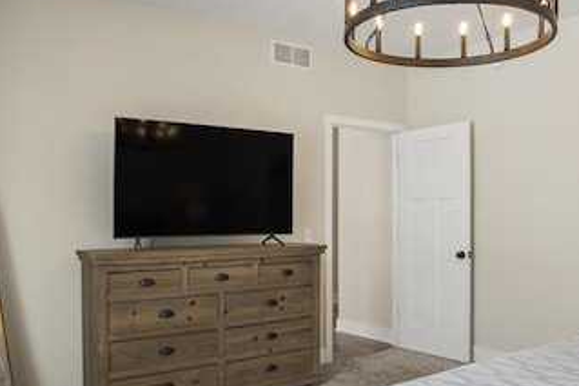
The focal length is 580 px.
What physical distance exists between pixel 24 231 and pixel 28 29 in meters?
1.24

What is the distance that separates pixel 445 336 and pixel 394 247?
969mm

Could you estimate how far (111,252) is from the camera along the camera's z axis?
11.6 feet

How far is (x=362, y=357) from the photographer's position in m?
4.96

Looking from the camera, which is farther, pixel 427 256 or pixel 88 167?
pixel 427 256

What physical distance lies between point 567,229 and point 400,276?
1647mm

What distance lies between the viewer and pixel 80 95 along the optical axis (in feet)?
12.9

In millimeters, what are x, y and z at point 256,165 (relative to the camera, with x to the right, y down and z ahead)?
(-219, -188, 4236)

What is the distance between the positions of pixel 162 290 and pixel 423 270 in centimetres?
247

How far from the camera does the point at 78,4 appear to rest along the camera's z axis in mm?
3957

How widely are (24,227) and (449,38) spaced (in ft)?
11.1

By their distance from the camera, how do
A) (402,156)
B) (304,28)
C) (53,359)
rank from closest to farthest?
(53,359)
(304,28)
(402,156)

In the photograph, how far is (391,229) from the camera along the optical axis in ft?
18.8

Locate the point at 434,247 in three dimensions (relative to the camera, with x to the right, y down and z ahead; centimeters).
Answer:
(128, 48, 498)

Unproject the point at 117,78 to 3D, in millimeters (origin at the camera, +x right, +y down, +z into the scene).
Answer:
(-1125, -749, 4045)

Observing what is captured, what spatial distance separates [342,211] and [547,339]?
2812mm

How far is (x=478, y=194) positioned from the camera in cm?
473

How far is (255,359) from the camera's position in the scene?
3867 millimetres

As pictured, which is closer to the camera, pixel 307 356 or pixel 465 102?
pixel 307 356

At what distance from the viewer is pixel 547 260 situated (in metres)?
4.22

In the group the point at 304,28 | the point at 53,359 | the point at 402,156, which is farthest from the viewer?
the point at 402,156

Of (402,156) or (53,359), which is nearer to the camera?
(53,359)

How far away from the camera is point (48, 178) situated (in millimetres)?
3809
